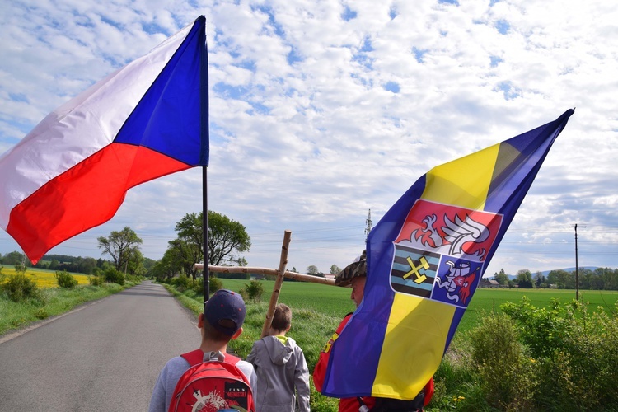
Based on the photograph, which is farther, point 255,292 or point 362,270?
point 255,292

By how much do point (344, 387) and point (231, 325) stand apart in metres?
0.88

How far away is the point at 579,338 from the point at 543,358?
102 centimetres

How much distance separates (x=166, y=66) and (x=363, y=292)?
270 centimetres

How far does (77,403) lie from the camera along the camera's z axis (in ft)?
23.4

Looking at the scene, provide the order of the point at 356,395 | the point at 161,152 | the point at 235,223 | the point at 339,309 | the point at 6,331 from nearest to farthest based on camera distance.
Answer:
the point at 356,395
the point at 161,152
the point at 6,331
the point at 339,309
the point at 235,223

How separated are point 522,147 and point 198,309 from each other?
2445cm

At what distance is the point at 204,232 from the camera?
12.9ft

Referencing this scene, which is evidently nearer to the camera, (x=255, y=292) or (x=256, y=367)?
(x=256, y=367)

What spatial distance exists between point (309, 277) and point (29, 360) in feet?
26.6

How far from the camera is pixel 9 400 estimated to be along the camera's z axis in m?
7.01

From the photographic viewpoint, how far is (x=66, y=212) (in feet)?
13.6

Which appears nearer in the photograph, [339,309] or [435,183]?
[435,183]

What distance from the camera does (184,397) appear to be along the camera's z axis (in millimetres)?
2340

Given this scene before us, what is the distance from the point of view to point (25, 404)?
6.87 m

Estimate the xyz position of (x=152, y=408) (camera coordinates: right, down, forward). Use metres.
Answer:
(-0.77, 1.00, 2.53)

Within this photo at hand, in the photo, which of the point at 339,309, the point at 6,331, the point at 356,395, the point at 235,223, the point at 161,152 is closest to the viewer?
the point at 356,395

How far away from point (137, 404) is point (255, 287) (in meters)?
25.0

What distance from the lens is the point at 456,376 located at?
7602 mm

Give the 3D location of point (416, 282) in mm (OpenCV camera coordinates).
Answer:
(691, 489, 3297)

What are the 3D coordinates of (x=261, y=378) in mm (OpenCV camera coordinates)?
(-421, 1534, 4562)

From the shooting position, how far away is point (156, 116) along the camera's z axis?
4.43 metres

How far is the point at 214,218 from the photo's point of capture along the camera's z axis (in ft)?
237
